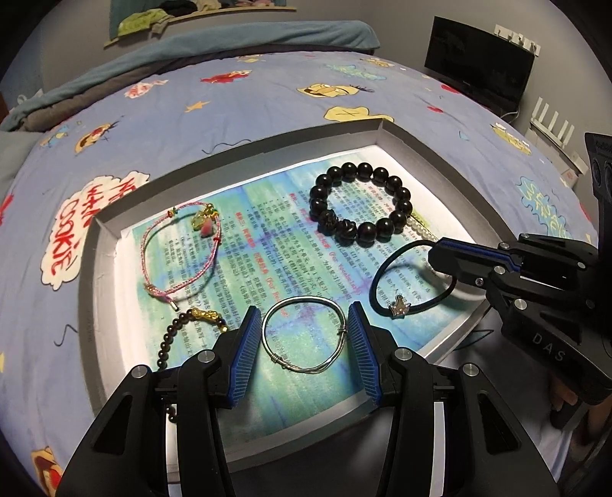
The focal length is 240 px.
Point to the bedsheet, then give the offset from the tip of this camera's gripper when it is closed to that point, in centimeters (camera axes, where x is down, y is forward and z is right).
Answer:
(267, 99), offset (-28.6, 19.4, -6.3)

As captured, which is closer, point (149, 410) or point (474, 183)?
point (149, 410)

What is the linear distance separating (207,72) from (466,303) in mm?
773

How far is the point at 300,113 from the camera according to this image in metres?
0.29

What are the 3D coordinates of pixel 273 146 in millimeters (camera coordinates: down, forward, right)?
(-91, 186, -28)

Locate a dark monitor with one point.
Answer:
[477,64]

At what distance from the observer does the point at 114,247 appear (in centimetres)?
15.1

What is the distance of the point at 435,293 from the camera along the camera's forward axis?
142 millimetres

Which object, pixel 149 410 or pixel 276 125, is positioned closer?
pixel 149 410

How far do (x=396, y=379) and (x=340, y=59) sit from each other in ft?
2.94

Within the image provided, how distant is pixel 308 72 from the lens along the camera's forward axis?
1.495 ft

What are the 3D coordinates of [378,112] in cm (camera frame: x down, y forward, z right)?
(-22.0, 30.9, 11.3)

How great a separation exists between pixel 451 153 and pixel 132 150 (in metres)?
0.44

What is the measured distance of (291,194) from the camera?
0.617ft

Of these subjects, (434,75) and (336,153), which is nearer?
(336,153)

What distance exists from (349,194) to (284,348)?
13.1cm

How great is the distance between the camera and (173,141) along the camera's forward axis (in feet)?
0.81

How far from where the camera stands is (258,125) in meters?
0.26

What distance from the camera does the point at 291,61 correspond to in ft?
1.81
